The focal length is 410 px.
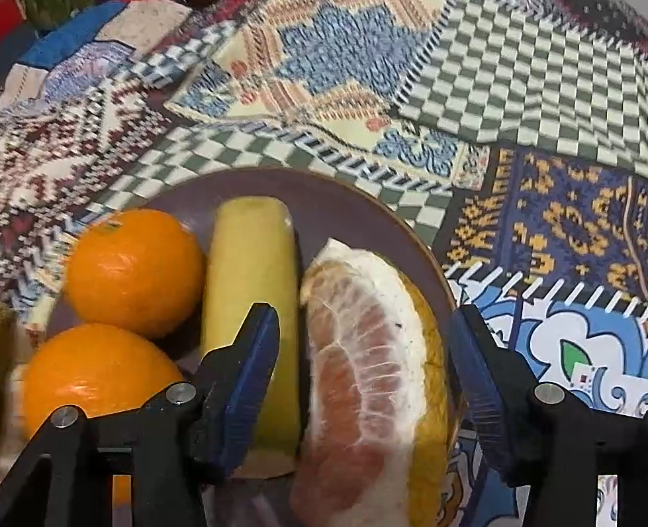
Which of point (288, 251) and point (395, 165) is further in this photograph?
point (395, 165)

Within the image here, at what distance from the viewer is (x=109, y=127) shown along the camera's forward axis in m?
0.262

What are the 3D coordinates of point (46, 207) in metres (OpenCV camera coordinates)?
(-0.186, -0.031, 0.225)

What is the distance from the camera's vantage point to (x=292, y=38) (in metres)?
0.320

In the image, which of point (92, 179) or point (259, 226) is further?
point (92, 179)

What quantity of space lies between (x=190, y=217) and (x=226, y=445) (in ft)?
0.484

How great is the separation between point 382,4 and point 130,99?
0.790ft

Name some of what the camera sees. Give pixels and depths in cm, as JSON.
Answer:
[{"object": "pomelo wedge", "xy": [367, 387], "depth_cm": 13.2}, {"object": "plate", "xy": [374, 208], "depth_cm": 17.8}]

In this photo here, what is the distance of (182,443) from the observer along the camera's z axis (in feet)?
0.228

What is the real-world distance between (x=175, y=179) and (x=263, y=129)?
2.61 inches

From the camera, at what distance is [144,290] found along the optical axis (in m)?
0.144

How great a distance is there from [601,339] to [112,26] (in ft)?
3.351

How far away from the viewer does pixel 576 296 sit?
0.519 ft

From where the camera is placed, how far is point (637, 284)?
161 mm

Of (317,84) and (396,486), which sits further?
(317,84)

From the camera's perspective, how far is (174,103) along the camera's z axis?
289 mm

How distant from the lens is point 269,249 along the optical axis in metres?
0.161

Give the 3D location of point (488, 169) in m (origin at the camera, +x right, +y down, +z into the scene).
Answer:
(0.102, -0.057, 0.237)
